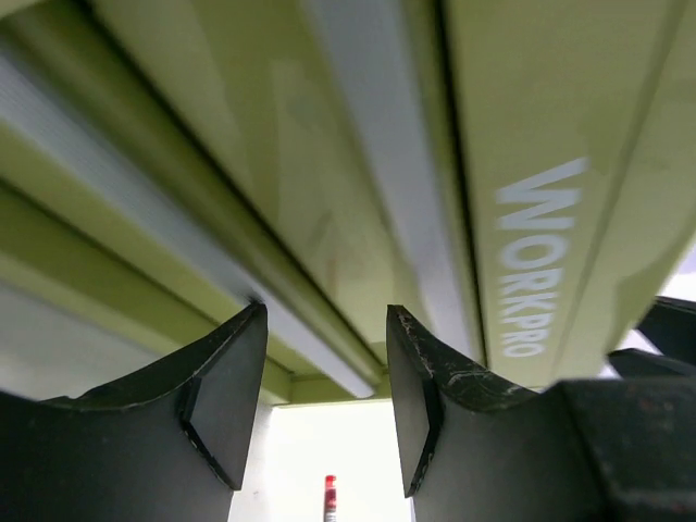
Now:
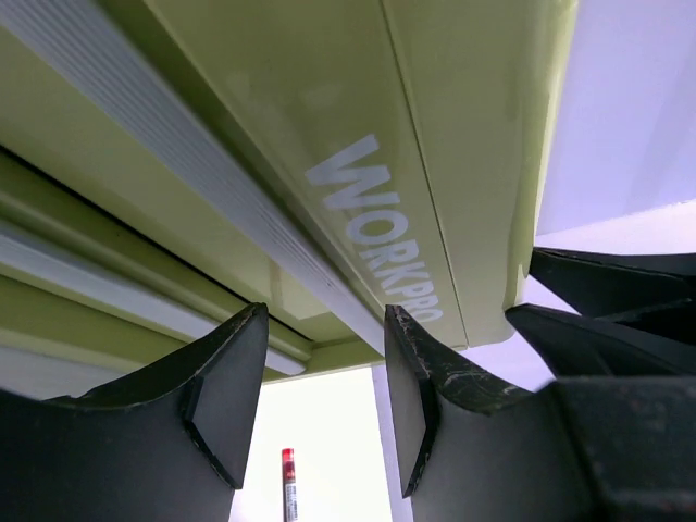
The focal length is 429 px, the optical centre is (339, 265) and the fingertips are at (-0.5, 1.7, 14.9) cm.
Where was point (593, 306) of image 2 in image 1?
[687, 353]
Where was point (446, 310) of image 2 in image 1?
[548, 346]
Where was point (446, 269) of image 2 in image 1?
[570, 303]
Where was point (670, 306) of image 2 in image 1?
out of view
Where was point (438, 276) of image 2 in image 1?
[561, 310]
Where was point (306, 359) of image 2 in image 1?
[376, 383]
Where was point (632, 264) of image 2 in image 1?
out of view
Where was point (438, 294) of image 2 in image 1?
[551, 328]
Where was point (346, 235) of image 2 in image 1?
[497, 257]
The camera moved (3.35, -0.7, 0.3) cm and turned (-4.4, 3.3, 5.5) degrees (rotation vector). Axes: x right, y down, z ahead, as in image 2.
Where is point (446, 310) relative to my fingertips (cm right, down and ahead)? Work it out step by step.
Same point in image 1: (548, 346)
Lens distortion: small
Corrected for the turn = (548, 346) rotated by (4.4, -3.3, -5.5) degrees = (521, 292)
Parallax in x = 521 - 446 = 75 px
Pixels from centre = 521 - 339 = 182 px
Depth = (focal length * move right - pixels from centre * move ahead) / parallax = (429 * 3.35 - 182 * 0.3) / 75 = (1437.15 - 54.6) / 75 = 1382.55 / 75 = 18.4 cm
Right of the camera = (x - centre x) * depth / focal length = (446 - 339) * 18.4 / 429 = 4.6 cm
Down from the camera = (y - centre y) * depth / focal length = (310 - 265) * 18.4 / 429 = 1.9 cm
Offset = (right, down, depth) - fingertips = (4.6, 1.9, 18.4) - (-0.5, 1.7, 14.9) = (5.1, 0.2, 3.5) cm
Would the fingertips close on that exact spot? no
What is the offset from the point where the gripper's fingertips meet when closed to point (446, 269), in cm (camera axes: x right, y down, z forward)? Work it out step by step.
Same point in image 1: (570, 303)
Lens distortion: small
Corrected for the turn = (570, 303) rotated by (4.4, -3.3, -5.5) degrees = (540, 249)
Parallax in x = 540 - 446 = 94 px
Pixels from centre = 540 - 339 = 201 px
Depth = (focal length * move right - pixels from centre * move ahead) / parallax = (429 * 3.35 - 201 * 0.3) / 94 = (1437.15 - 60.3) / 94 = 1376.85 / 94 = 14.6 cm
Right of the camera = (x - centre x) * depth / focal length = (446 - 339) * 14.6 / 429 = 3.6 cm
Down from the camera = (y - centre y) * depth / focal length = (269 - 265) * 14.6 / 429 = 0.1 cm
Offset = (right, down, depth) - fingertips = (3.6, 0.1, 14.6) - (-0.5, 1.7, 14.9) = (4.1, -1.6, -0.3) cm
Would the fingertips close on that exact spot? maybe
